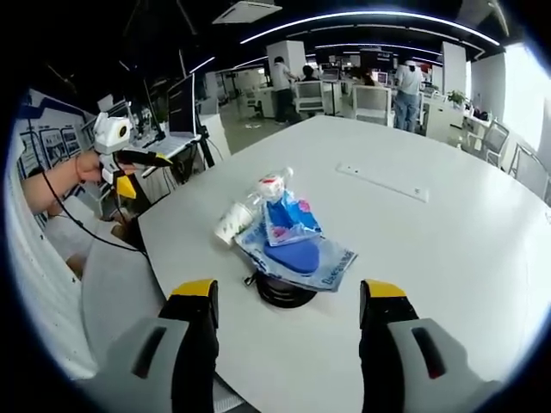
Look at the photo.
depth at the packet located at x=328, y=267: 271 millimetres
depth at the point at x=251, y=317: 248 millimetres
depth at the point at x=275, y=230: 342 millimetres
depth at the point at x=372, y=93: 1609 millimetres
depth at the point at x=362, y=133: 774 millimetres
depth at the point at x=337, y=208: 415 millimetres
